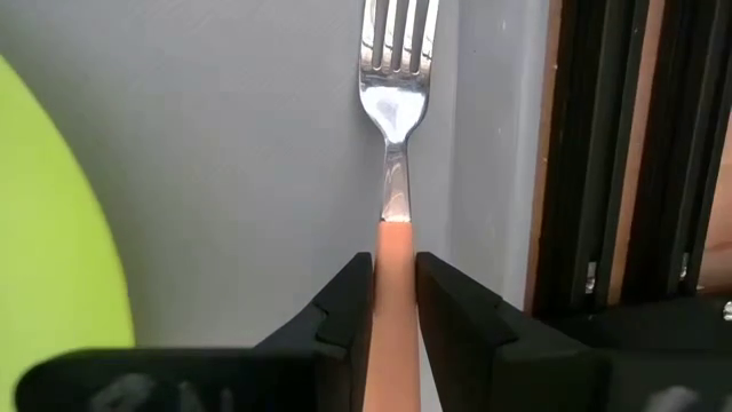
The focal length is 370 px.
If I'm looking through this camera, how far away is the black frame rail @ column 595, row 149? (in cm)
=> 13.7 cm
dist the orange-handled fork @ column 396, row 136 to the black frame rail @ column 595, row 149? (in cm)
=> 8.2 cm
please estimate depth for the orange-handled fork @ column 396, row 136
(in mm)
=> 111 mm
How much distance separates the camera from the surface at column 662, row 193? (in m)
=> 0.154 m
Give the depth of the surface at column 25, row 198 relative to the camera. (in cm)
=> 9.0 cm
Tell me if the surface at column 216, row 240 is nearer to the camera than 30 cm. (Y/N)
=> Y
